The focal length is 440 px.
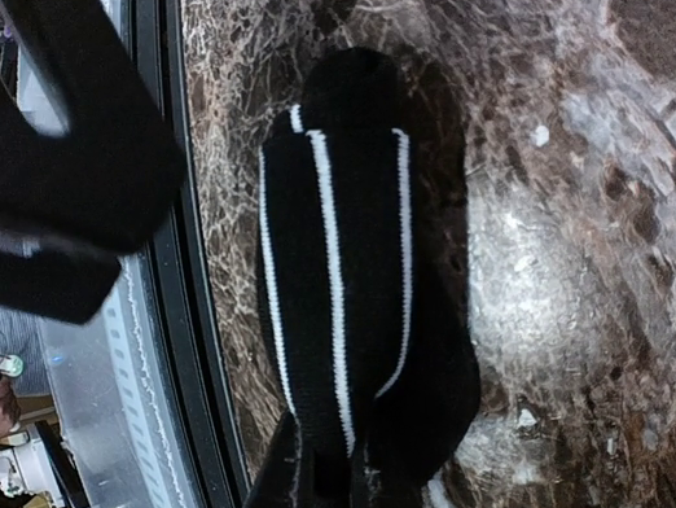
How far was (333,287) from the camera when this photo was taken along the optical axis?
2.65 inches

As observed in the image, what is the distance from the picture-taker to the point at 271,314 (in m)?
0.073

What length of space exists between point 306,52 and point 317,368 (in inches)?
2.74

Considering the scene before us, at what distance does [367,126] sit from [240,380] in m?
0.095

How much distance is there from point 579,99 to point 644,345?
38 millimetres

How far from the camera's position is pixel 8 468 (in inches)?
25.44

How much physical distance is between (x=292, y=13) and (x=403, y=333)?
0.078m

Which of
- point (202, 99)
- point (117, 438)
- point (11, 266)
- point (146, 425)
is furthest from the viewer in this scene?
point (117, 438)

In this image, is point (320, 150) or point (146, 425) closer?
point (320, 150)

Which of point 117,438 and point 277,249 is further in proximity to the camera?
point 117,438

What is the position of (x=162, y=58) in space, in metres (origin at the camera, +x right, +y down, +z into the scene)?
(-0.065, -0.074, 0.147)

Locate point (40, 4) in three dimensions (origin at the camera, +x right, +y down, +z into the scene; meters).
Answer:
(-0.035, -0.030, 0.039)

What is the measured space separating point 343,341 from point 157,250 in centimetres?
12.0

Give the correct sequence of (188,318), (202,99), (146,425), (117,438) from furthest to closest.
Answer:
(117,438) > (146,425) > (188,318) > (202,99)

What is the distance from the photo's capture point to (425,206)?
79 mm

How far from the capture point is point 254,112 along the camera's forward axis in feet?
0.361

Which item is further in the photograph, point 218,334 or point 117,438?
point 117,438

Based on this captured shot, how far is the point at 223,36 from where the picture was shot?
117 millimetres

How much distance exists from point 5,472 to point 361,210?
99.0 cm

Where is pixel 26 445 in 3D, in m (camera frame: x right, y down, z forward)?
(-0.606, 0.366, 0.659)

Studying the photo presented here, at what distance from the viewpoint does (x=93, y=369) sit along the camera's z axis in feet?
0.860

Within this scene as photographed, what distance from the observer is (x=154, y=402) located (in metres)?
0.181

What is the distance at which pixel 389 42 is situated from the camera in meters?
0.079
